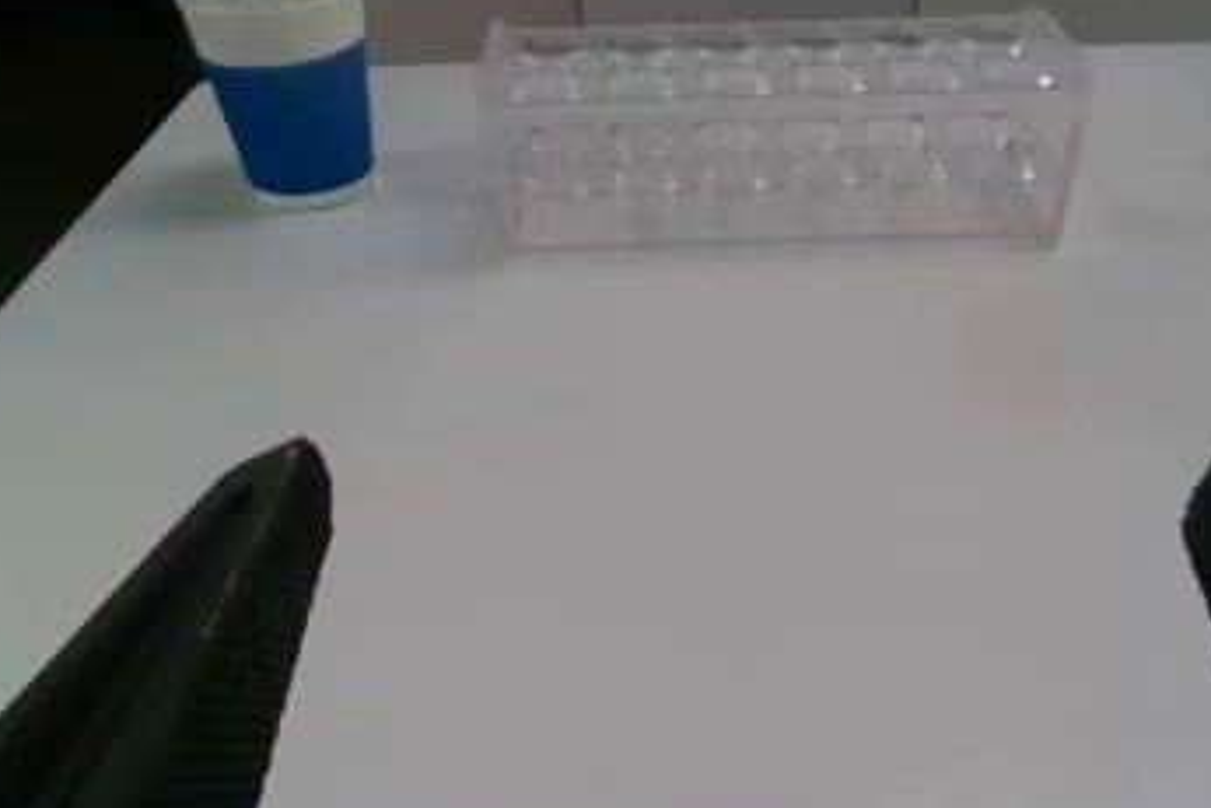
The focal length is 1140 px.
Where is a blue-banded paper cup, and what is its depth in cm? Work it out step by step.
Location: (278, 43)
Edge pixels: (213, 90), (367, 80)
Apparent span = sqrt((367 - 213)^2 + (90 - 80)^2) = 154 px
Real span ≈ 6.4 cm
Depth = focal length * real span / apparent span = 1140 * 6.4 / 154 = 47.4 cm
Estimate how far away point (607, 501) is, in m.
0.35
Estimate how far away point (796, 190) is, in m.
0.46
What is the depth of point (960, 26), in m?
0.48
